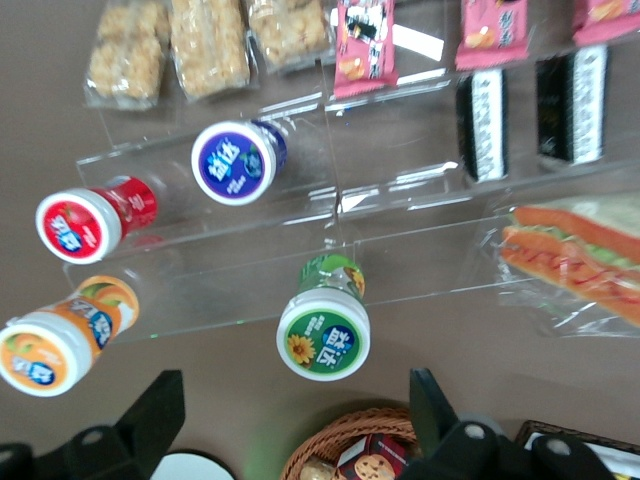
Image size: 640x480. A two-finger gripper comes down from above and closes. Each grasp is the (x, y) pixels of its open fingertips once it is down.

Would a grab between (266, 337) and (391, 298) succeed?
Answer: Yes

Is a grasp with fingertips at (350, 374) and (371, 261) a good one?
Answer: Yes

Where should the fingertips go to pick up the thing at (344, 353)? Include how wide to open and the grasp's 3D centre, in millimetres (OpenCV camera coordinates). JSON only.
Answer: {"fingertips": [[269, 308], [384, 325]], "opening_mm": 76, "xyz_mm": [1, 50, 250]}

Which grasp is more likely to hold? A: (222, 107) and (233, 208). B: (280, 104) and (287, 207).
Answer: A

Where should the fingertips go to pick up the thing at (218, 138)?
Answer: [[221, 108], [264, 208]]

